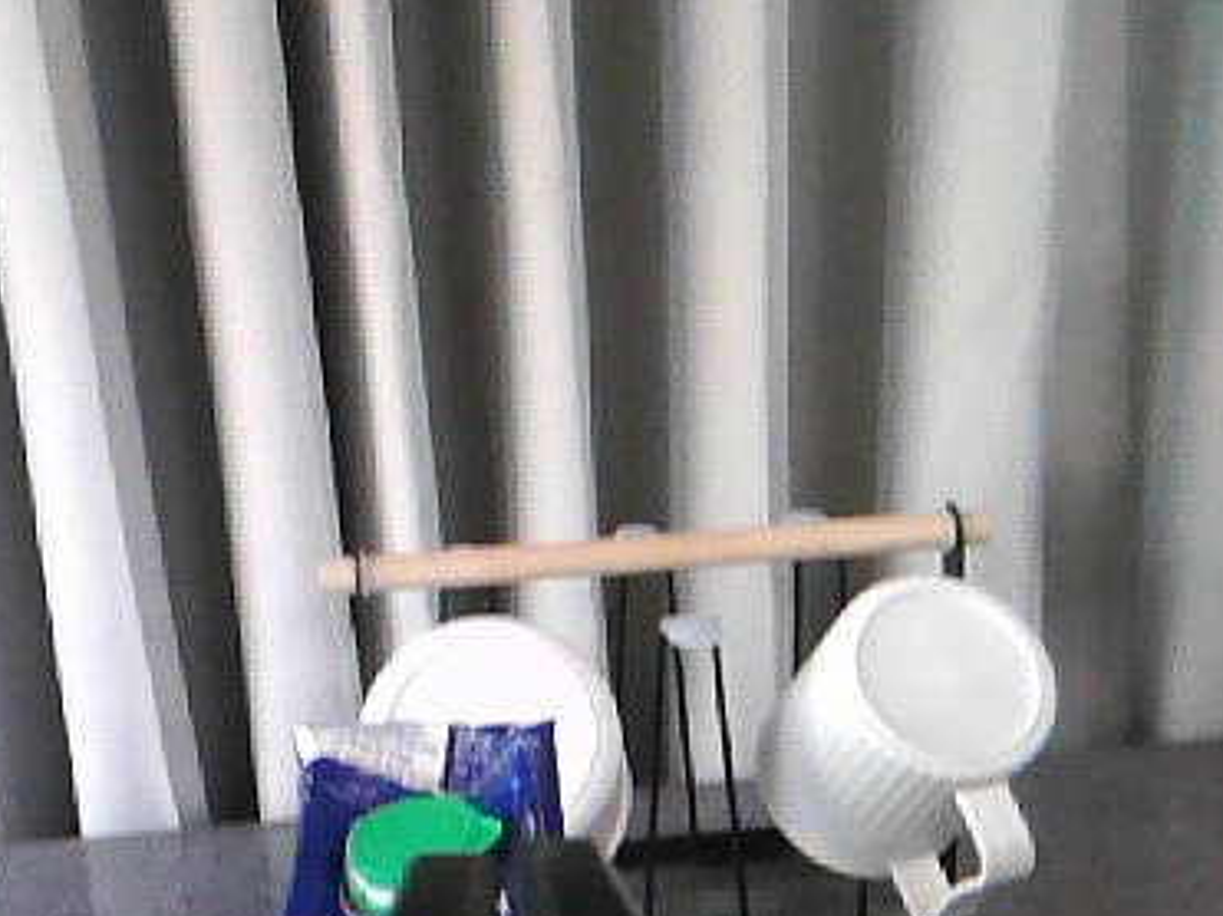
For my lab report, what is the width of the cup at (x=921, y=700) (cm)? It's about 7.9 centimeters across.
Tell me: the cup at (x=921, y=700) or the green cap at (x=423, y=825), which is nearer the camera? The nearer one is the green cap.
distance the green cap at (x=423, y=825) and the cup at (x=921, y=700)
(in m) 0.228 meters
